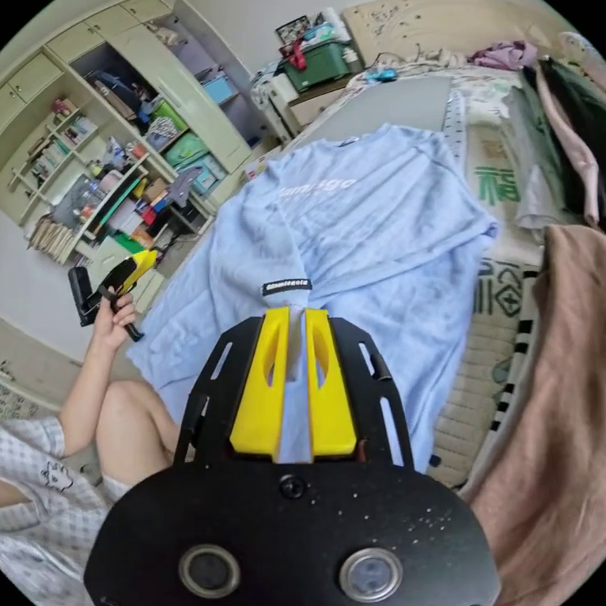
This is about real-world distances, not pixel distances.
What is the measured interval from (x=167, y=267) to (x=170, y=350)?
2.335 m

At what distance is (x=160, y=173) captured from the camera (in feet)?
5.768

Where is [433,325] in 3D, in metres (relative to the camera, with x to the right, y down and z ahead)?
(0.132, 0.021, 0.202)

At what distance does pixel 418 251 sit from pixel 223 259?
37.3 cm

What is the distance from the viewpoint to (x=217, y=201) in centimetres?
226.4

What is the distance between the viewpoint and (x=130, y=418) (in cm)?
34.7

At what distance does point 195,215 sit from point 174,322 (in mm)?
2109

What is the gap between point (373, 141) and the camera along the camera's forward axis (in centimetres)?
45.0

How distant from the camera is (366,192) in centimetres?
34.9

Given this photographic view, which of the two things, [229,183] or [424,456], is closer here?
[424,456]

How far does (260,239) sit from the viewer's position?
414 millimetres

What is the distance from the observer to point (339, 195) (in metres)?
0.382

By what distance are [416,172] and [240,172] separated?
2.647 metres

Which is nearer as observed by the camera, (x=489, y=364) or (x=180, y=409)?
(x=489, y=364)

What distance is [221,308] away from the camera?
0.346 m

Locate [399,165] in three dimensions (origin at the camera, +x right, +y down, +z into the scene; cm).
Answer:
(18.0, -25.6, 35.1)

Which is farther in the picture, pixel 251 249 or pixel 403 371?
pixel 251 249

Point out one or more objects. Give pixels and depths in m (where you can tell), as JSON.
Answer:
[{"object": "blue long sleeve", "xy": [383, 239], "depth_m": 0.276}, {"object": "patterned bed", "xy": [497, 278]}, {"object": "shelving", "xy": [114, 168]}]
